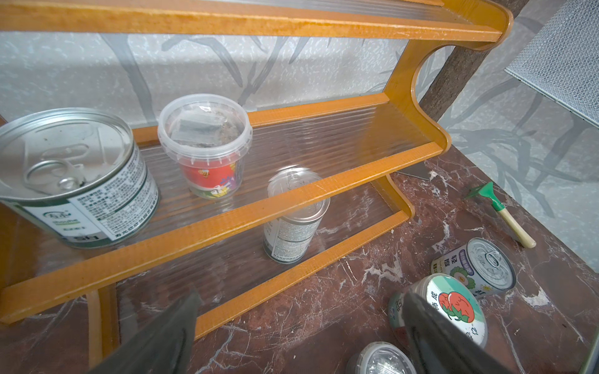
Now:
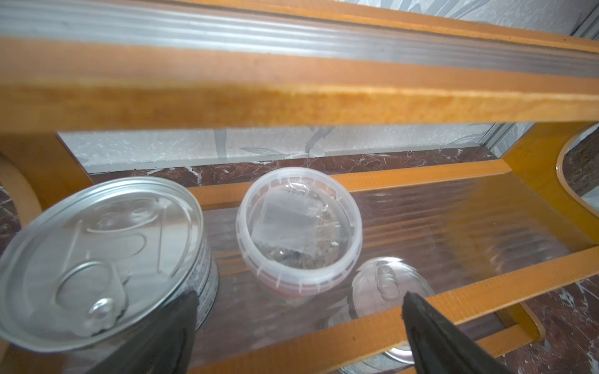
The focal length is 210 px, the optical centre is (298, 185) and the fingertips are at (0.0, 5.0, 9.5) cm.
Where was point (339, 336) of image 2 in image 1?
[252, 208]
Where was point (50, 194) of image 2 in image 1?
out of view
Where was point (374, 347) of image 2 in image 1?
[277, 210]
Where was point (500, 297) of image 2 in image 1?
[362, 175]
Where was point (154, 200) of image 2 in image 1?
[87, 124]
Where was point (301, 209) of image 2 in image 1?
[209, 121]
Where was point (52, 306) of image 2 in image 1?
[26, 183]
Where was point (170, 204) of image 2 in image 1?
[101, 124]
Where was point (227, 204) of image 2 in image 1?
[157, 141]
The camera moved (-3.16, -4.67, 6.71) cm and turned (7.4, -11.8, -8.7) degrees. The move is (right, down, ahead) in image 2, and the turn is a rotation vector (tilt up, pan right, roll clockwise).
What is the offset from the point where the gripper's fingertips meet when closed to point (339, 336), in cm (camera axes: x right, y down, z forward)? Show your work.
In image 1: (252, 208)
Lens distortion: small
Corrected for the turn = (252, 208) rotated by (-7.4, 11.8, 8.7) degrees = (290, 231)
Parallax in y = 231 - 336 = -105 px
Pixels from centre = 231 - 185 = 46 px
Depth = (focal length · move down - pixels from centre · move ahead) / parallax = (210 · (-4.67) - 46 · 6.71) / (-105) = (-980.7 - 308.66) / (-105) = -1289.36 / (-105) = 12.3 cm
Right of the camera ≈ 2.4 cm
Down from the camera ≈ 8.2 cm
From the fingertips = (right, down, depth) - fingertips = (2.4, 8.2, 12.3) - (0.0, 5.0, 9.5) = (2.4, 3.2, 2.8) cm
Between the fingers? no
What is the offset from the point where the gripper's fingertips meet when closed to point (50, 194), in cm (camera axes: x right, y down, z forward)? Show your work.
In image 1: out of view, so can't triangulate
Depth ≈ 12.6 cm
Right of the camera = (x - centre x) · depth / focal length = (50 - 298) · 12.6 / 210 = -14.9 cm
Down from the camera = (y - centre y) · depth / focal length = (194 - 185) · 12.6 / 210 = 0.5 cm
From the fingertips = (right, down, depth) - fingertips = (-14.9, 0.5, 12.6) - (0.0, 5.0, 9.5) = (-14.9, -4.5, 3.1) cm
Between the fingers? no
